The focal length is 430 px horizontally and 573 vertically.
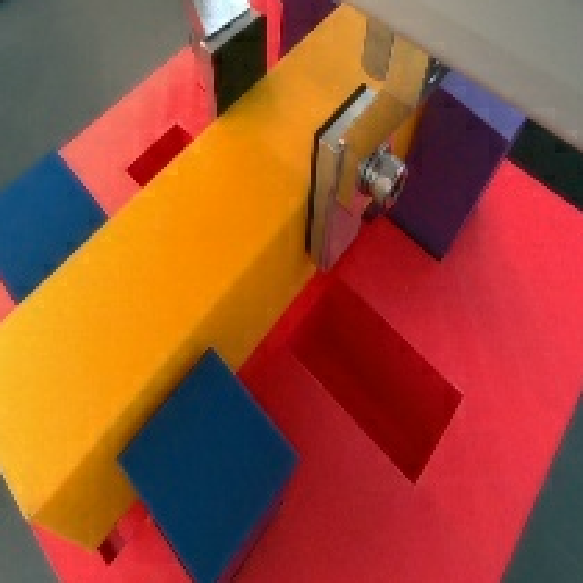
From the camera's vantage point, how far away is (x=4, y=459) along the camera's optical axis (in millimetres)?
86

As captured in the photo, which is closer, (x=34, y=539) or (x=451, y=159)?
(x=451, y=159)

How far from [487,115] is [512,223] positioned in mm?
67

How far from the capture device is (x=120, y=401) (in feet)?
0.306

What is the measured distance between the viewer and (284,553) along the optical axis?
0.465 ft

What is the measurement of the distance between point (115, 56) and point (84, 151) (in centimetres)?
14.6

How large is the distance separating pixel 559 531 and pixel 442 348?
0.309 ft

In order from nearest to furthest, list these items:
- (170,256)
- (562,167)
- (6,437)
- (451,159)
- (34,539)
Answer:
(6,437) → (170,256) → (451,159) → (34,539) → (562,167)

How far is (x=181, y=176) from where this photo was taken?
0.121 m

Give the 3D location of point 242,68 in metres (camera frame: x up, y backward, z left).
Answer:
(0.053, -0.135, 0.015)

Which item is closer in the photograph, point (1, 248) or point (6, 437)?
point (6, 437)

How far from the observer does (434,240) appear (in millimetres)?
189

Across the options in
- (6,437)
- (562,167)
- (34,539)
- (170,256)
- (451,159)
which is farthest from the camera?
(562,167)

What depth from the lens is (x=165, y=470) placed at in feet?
0.324

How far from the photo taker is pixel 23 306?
3.93 inches

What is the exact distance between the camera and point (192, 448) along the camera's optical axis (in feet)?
0.332

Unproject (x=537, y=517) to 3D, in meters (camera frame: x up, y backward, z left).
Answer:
(-0.078, -0.207, -0.112)

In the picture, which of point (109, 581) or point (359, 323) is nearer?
point (109, 581)

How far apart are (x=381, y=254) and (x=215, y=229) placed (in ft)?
0.324

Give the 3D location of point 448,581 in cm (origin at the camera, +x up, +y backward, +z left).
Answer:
(-7.0, -14.2, -5.0)

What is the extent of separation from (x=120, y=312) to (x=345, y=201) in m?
0.061

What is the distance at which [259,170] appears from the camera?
0.125 metres

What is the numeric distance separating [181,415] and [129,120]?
15.7cm
